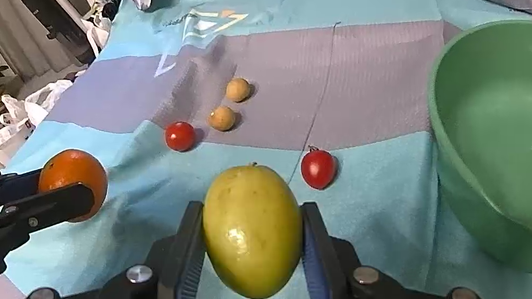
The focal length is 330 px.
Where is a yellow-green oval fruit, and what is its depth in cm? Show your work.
Pixel: (252, 218)
Endpoints: (205, 238), (302, 225)
Apparent size = √((302 - 205)² + (238 - 225)²) = 98 px
True size ≈ 3.1 cm
Depth = focal length · true size / apparent size = 330 · 3.1 / 98 = 10.4 cm
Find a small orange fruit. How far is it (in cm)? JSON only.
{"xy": [71, 166], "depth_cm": 16.8}
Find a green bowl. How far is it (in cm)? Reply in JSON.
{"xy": [504, 184], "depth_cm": 19.6}
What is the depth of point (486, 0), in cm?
36.0
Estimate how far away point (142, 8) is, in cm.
67.2
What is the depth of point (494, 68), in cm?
22.8
